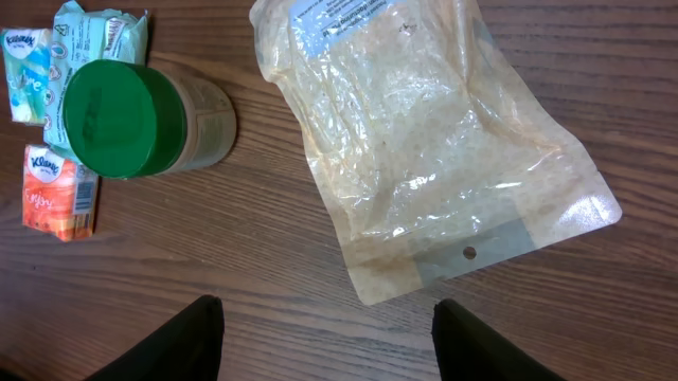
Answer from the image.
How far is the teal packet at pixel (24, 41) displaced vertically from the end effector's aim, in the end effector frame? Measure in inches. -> up: 2.6
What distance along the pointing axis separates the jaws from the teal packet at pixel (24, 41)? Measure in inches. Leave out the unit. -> 8.4
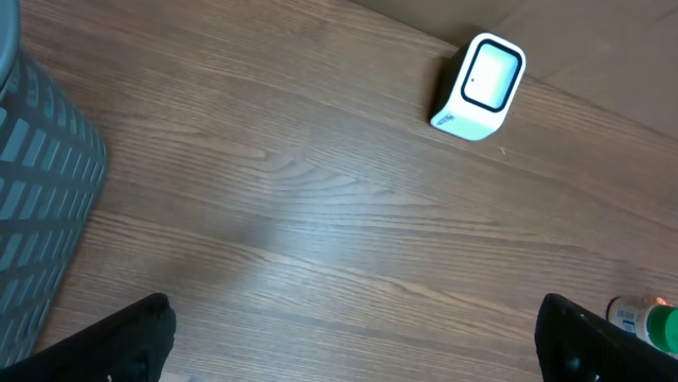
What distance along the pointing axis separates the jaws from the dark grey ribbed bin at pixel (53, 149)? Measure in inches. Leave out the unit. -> 6.4
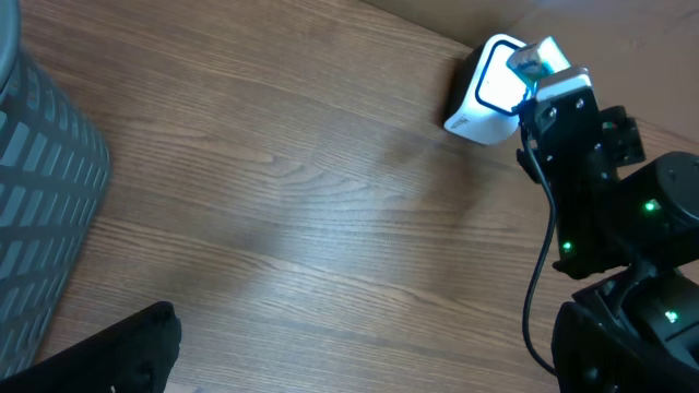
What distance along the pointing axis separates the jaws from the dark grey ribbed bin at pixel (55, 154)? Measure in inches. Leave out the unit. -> 6.5
